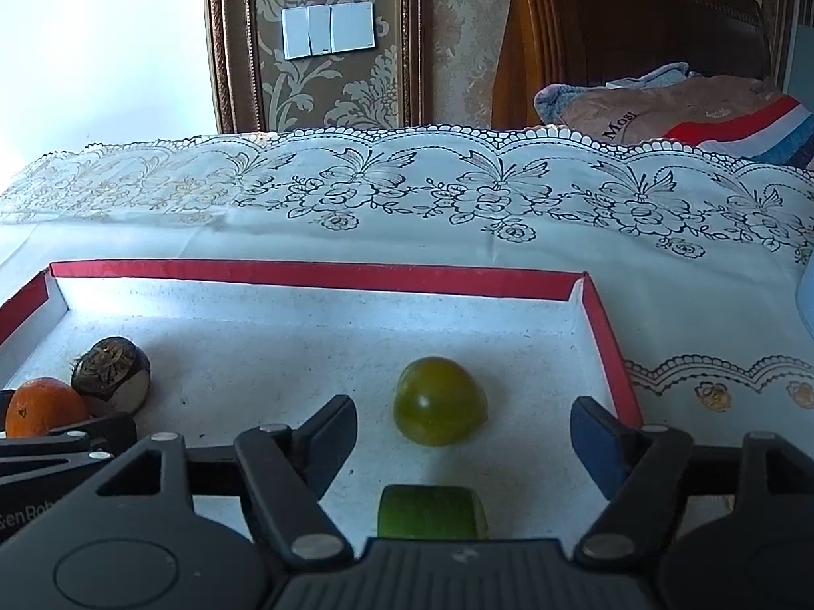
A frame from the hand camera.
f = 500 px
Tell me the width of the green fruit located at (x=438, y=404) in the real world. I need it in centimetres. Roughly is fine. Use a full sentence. The real width of the green fruit located at (x=438, y=404) is roughly 3 centimetres.
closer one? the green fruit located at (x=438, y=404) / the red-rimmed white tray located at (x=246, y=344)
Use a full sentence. In the comparison between the green fruit located at (x=438, y=404) and the red-rimmed white tray located at (x=246, y=344), the closer to the camera is the green fruit.
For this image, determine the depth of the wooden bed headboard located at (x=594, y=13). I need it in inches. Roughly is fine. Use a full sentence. The camera sees the wooden bed headboard located at (x=594, y=13) at a depth of 42 inches.
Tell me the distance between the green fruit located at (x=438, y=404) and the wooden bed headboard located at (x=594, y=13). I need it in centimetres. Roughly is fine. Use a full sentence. Going straight from the green fruit located at (x=438, y=404) to the wooden bed headboard located at (x=594, y=13) covers 118 centimetres.
